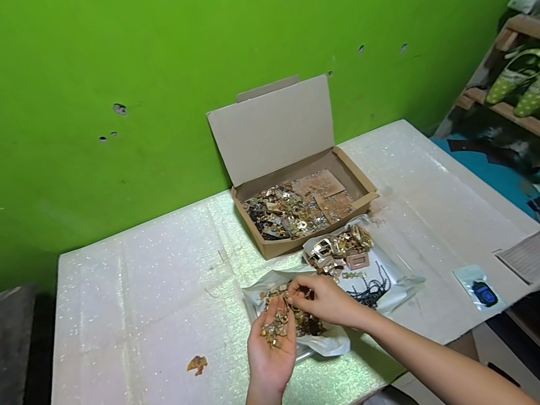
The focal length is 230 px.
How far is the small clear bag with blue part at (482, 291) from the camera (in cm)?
53.2
